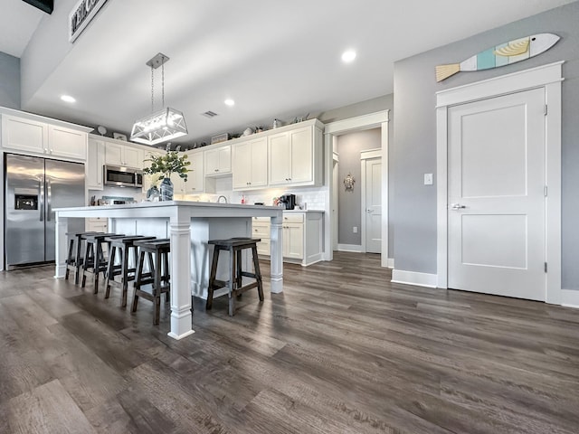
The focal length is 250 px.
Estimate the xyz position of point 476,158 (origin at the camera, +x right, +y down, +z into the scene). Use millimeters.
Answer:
(1909, -596, 2541)

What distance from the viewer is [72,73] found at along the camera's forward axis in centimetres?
313

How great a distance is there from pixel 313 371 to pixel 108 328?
1.47 metres

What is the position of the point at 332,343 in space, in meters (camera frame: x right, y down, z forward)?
(0.27, 0.78, 1.54)

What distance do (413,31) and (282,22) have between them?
51.6 inches

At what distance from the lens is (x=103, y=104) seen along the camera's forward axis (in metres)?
4.03

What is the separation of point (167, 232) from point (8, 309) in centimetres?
134

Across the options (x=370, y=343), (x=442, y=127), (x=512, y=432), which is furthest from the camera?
(x=442, y=127)

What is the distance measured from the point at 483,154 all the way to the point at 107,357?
3479 mm

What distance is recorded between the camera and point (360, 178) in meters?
5.47

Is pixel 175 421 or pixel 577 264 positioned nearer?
pixel 175 421

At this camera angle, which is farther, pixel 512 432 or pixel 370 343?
pixel 370 343

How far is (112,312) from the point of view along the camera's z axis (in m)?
2.03

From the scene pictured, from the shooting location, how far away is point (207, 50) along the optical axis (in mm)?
2729

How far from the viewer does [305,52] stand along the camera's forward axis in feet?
9.22

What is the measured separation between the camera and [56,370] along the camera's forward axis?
49.9 inches

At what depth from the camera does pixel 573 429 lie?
917 mm

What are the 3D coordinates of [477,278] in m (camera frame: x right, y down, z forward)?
(1.91, 0.63, 2.53)

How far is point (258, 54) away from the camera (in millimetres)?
2822

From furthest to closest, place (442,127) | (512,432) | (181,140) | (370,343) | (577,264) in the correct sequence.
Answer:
(181,140) → (442,127) → (577,264) → (370,343) → (512,432)

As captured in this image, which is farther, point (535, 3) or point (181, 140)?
point (181, 140)

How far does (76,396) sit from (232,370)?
2.18 feet

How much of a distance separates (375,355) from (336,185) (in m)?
4.66
